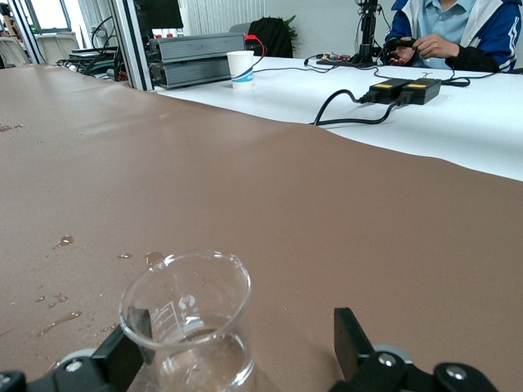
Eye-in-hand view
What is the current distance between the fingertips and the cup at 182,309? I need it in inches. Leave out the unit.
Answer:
1.6
